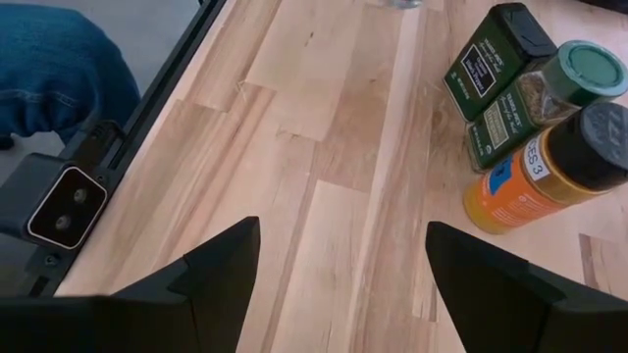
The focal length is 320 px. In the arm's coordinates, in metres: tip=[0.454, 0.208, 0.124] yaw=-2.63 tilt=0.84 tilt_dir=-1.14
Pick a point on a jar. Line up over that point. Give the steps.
Jar: pixel (581, 78)
Going straight down, the gripper lands at: (314, 289)
Gap right in the image ≈ 0.148 m
Gap up in the image ≈ 0.105 m
Image right, in the arm's axes = (cos(yaw), sin(yaw)) = (cos(-2.63), sin(-2.63)) = (-0.872, -0.490)
Image up, in the arm's axes = (-sin(yaw), cos(yaw)) = (0.490, -0.872)
Move = gap right * image right + gap up * image up = 0.148 * (-0.872, -0.490) + 0.105 * (0.490, -0.872) = (-0.078, -0.164) m
New position = tip + move = (0.454, 0.208) + (-0.078, -0.164) = (0.376, 0.044) m
Distance to move = sqrt((-0.078)^2 + (-0.164)^2) = 0.182 m
Lined up already (within 0.02 m)? 0.182 >= 0.02, so no
